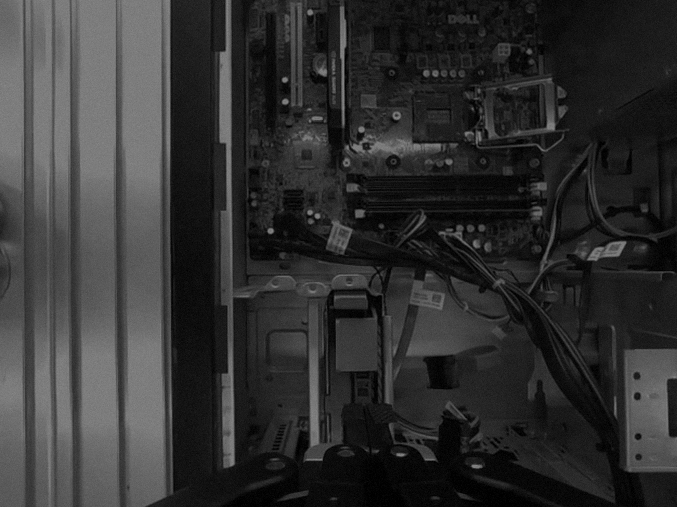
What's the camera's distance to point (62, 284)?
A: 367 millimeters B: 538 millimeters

A

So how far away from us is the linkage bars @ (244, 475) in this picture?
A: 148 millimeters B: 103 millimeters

B

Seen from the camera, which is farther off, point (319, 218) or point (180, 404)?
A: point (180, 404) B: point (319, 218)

B

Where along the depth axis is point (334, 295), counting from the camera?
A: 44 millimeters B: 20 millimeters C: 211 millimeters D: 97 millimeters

C

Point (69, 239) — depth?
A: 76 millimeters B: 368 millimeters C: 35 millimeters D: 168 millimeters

B

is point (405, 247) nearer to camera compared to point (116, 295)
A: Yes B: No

A

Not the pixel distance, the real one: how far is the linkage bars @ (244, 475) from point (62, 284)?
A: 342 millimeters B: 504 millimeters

A

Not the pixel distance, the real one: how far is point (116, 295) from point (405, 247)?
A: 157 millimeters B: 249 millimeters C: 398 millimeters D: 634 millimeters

B

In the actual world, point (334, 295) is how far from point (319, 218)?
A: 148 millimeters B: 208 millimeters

A

